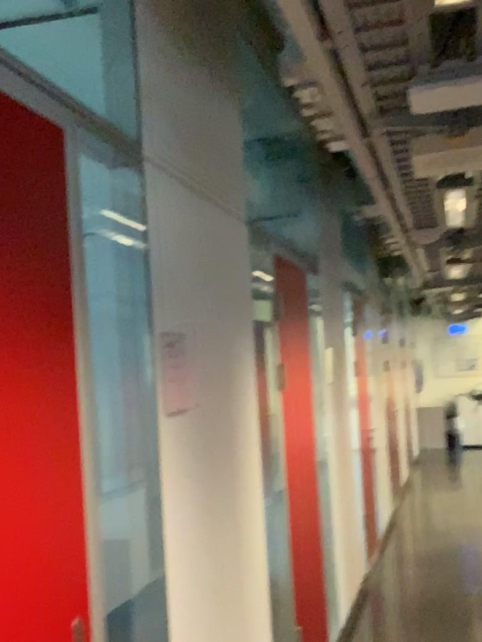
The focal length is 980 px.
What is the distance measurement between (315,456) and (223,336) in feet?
5.49

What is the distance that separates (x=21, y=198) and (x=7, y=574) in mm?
665

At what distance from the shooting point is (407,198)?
4150 millimetres

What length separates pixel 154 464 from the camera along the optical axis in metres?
2.43

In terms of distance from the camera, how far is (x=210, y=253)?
3.14 meters

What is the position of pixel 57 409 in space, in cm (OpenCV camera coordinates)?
(-34, 17, 182)

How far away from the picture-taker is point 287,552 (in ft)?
14.3

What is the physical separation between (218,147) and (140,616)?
1.66 m

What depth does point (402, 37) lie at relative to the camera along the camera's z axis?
228 centimetres

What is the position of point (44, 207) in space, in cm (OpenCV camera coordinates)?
(-37, -22, 185)

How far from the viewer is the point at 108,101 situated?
8.27ft

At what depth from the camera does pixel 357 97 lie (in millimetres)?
2740

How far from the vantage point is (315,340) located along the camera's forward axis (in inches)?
193

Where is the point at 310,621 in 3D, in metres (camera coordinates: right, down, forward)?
(0.33, 1.42, 4.62)

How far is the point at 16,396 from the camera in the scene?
1666mm
